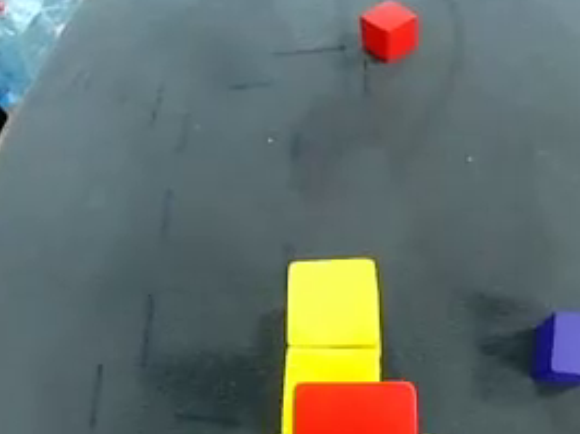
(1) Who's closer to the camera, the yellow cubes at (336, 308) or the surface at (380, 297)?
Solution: the yellow cubes at (336, 308)
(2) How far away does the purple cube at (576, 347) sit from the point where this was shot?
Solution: about 176 millimetres
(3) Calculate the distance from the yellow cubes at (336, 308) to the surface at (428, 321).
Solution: about 100 millimetres
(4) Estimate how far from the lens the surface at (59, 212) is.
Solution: about 322 millimetres
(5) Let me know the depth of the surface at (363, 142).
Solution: about 292 millimetres
